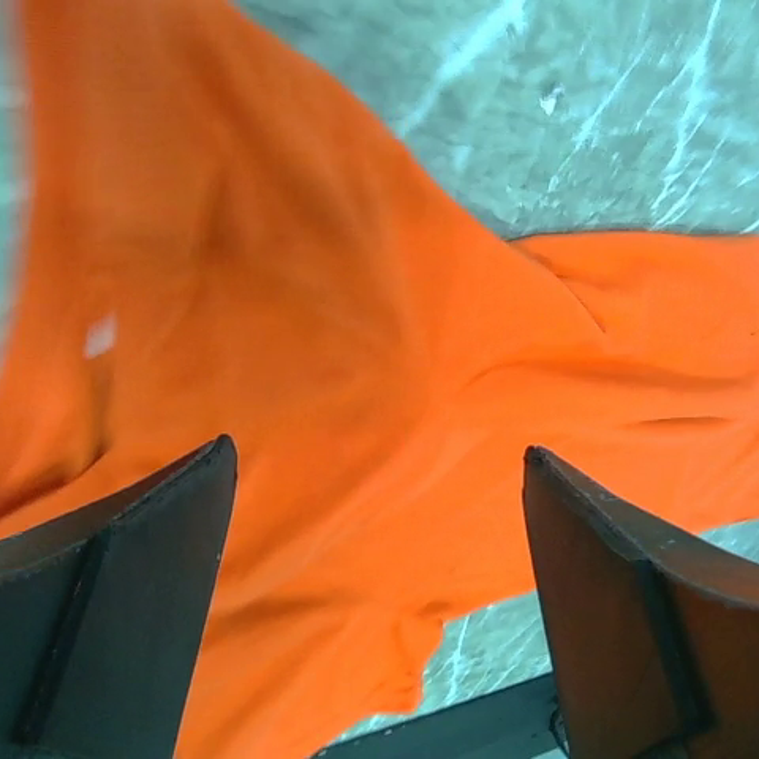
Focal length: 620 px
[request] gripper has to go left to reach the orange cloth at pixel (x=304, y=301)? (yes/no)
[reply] Yes
